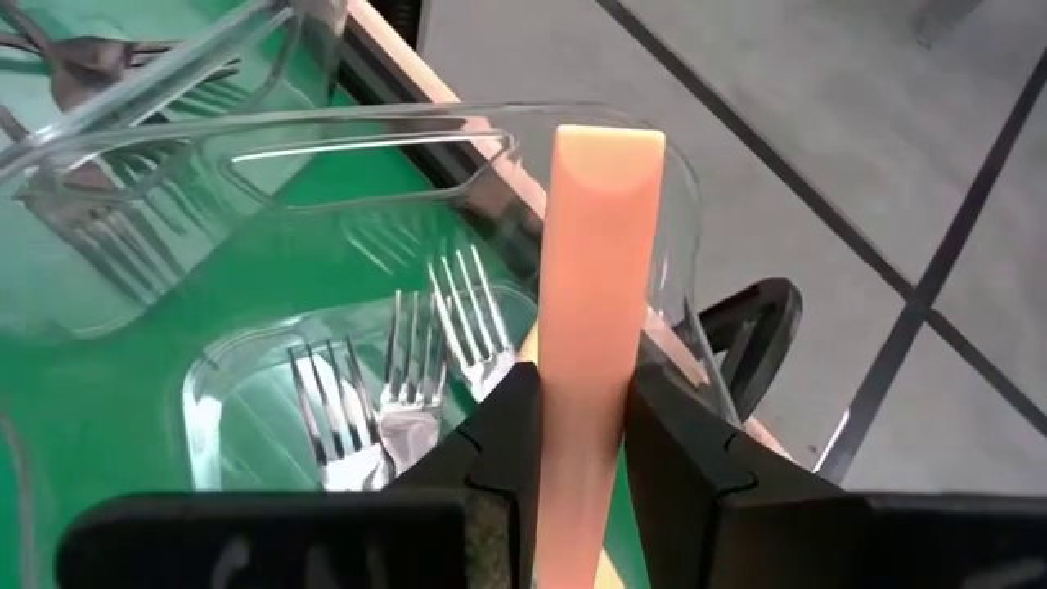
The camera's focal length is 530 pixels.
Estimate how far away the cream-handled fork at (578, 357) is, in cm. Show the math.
Real span ~ 1.9 cm
Edges: (539, 353), (635, 363)
Span in the image = sqrt((635 - 539)**2 + (363 - 353)**2) = 97 px
Distance from the camera = focal length * real span / span in the image = 530 * 1.9 / 97 = 10.4 cm
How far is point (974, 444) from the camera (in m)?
1.430
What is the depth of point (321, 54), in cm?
25.5
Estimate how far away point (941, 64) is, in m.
2.137
